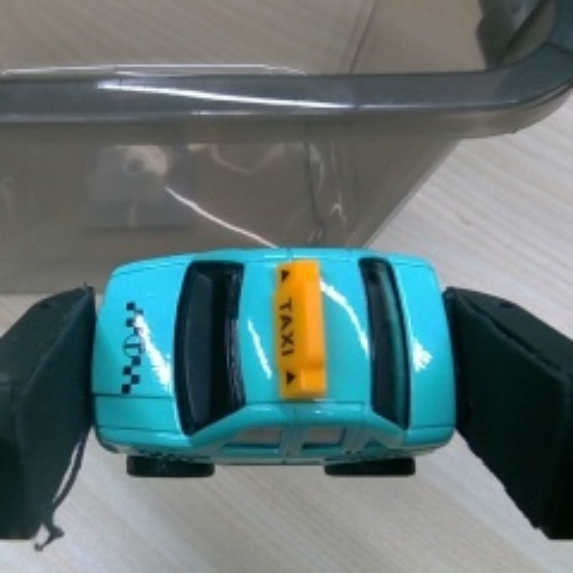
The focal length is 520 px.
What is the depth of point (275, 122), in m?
0.105
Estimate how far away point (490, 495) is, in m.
0.193
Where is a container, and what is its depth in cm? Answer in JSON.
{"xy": [17, 144], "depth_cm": 10.2}
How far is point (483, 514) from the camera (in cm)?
19.1
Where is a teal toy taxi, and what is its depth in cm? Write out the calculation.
Pixel: (275, 352)
Edges: (93, 364), (449, 360)
Size in pixels = √((449 - 93)² + (364 - 360)²) = 356 px
Actual size ≈ 5.8 cm
Depth = focal length × actual size / size in pixels = 520 × 5.8 / 356 = 8.5 cm
